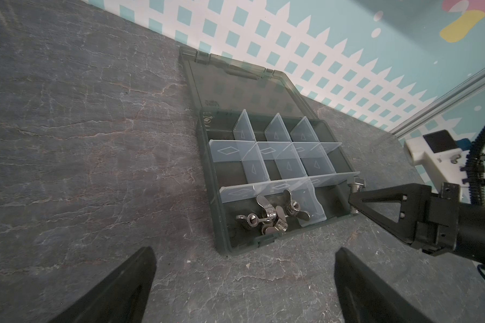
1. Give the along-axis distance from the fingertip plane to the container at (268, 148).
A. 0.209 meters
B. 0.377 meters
A
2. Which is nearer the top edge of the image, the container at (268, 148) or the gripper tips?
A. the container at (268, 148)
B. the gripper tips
A
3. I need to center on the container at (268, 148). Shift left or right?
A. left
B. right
B
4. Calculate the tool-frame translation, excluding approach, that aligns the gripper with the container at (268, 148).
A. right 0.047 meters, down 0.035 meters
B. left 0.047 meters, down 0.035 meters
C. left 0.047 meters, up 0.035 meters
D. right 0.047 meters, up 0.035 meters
A
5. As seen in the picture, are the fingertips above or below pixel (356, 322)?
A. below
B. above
B
